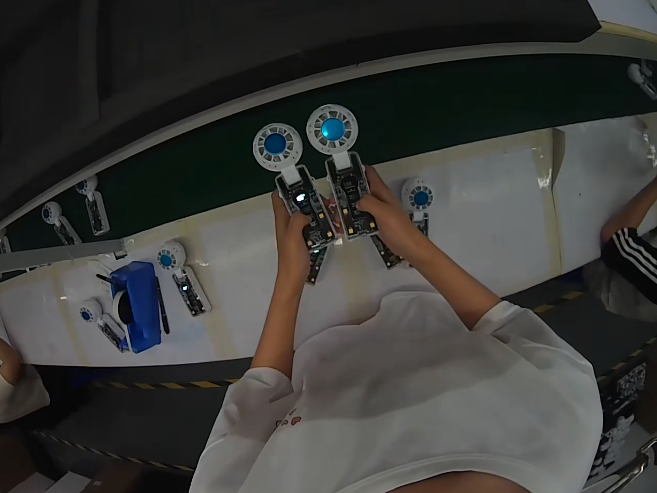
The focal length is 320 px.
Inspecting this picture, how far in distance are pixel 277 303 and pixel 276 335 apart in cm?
4.7

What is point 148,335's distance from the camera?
63.1 centimetres

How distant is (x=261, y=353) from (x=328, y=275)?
23.1 centimetres

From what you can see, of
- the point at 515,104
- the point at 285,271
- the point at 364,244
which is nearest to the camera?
the point at 285,271

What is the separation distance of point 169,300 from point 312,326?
1.091 ft

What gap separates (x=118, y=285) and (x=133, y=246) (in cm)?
11.2

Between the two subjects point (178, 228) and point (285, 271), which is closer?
point (285, 271)

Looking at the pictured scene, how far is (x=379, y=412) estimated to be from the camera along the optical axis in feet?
0.815

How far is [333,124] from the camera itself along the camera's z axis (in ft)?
1.180

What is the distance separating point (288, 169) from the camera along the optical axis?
0.400 m

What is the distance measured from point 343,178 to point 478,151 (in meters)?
0.368

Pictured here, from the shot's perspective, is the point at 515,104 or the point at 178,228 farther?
the point at 515,104

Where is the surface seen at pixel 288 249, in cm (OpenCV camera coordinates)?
(-4.8, 0.3, 38.5)

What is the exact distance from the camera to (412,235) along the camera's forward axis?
36.8cm

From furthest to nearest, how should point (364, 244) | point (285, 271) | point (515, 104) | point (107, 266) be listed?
point (515, 104)
point (107, 266)
point (364, 244)
point (285, 271)

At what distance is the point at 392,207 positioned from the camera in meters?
0.369

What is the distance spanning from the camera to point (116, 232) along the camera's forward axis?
672 mm

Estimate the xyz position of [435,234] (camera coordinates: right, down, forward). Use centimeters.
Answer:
(20.8, -2.3, 59.5)

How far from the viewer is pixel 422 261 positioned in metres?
0.379

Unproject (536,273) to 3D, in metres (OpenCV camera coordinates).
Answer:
(0.483, 0.066, 0.619)

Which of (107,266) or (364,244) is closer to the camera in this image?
(364,244)

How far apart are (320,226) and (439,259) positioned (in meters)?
0.157

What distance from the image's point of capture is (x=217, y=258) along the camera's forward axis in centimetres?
64.6
